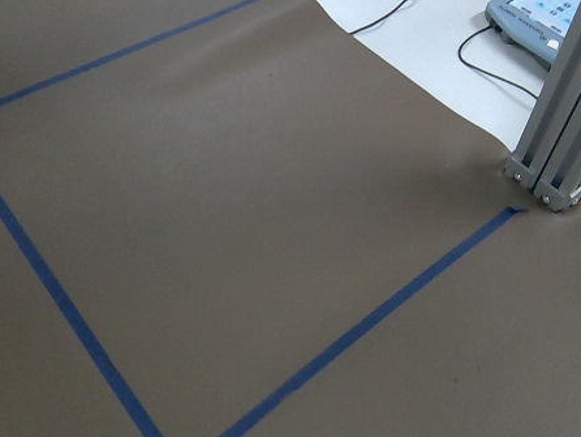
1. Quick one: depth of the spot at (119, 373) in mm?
433
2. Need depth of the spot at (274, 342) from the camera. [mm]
448
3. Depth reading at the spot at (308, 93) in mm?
619
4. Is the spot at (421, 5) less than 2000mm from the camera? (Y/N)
Y
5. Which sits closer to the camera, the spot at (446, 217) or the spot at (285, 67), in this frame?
spot at (446, 217)
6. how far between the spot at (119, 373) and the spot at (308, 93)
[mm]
331
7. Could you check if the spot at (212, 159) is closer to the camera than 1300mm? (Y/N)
Y
